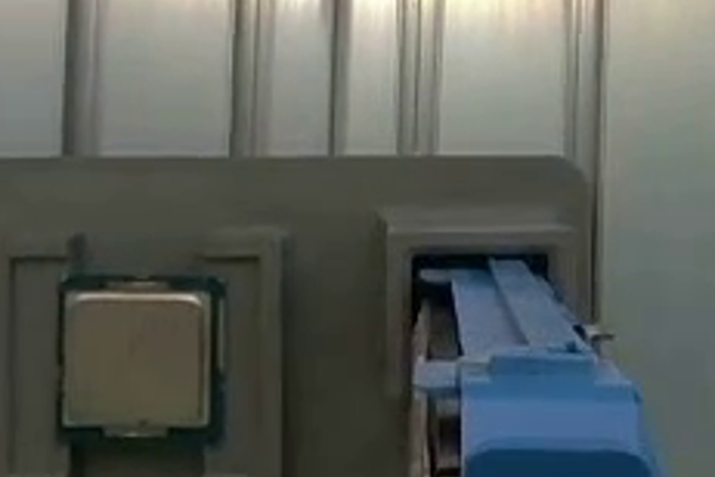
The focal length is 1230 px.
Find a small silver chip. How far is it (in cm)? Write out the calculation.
Pixel: (131, 339)
Edge pixels: (63, 357), (212, 357)
Size in pixels = 212 - 63 = 149 px
Real size ≈ 3.3 cm
Distance = focal length × real size / size in pixels = 1230 × 3.3 / 149 = 27.2 cm
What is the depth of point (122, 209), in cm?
28.2
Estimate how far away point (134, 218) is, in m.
0.281
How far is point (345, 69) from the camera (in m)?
0.294
